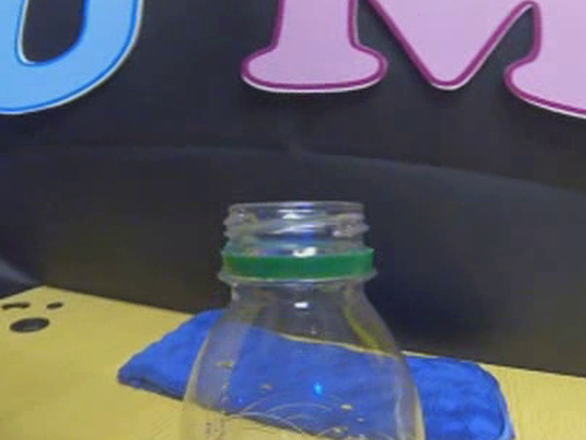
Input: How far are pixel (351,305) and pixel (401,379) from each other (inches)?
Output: roughly 0.9 in
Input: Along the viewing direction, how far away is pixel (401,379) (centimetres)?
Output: roughly 10.0 cm
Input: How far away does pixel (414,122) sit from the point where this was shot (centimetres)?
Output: roughly 44.4 cm
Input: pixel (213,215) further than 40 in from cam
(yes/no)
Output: no
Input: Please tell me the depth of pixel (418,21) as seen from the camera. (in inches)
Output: roughly 16.2 in
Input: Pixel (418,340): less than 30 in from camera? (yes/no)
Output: yes
